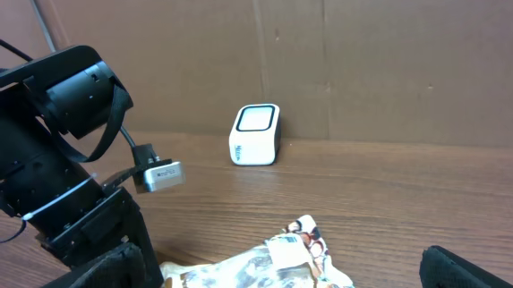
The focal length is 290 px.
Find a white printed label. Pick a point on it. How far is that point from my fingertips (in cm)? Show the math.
Where the fingertips would meet: pixel (283, 259), depth: about 9.5 cm
White printed label: pixel (287, 249), depth: about 31.3 cm
Forward = object depth - fingertip depth = 31.3 - 9.5 = 21.8 cm
Right of the fingertips: about 0.4 cm
Down from the fingertips: about 6.9 cm
Total distance = sqrt(forward^2 + right^2 + down^2) = sqrt(21.8^2 + 0.4^2 + 6.9^2) = 22.9 cm
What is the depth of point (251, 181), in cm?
51.4
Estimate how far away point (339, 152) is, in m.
0.58
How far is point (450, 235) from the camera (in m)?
0.35
